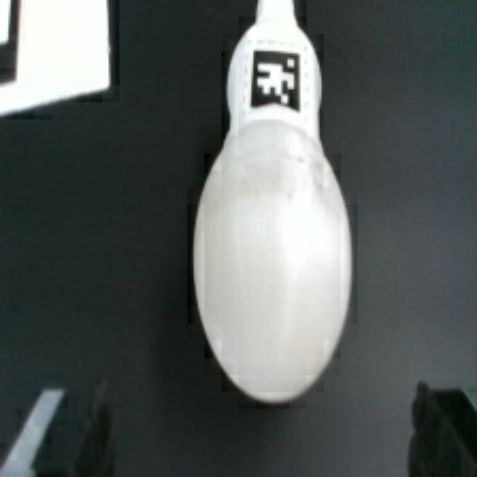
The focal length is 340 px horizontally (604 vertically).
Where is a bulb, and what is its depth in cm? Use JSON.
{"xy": [271, 250], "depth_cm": 10.5}
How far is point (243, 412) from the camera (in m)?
0.145
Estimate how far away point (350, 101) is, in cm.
19.1
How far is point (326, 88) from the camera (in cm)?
19.2
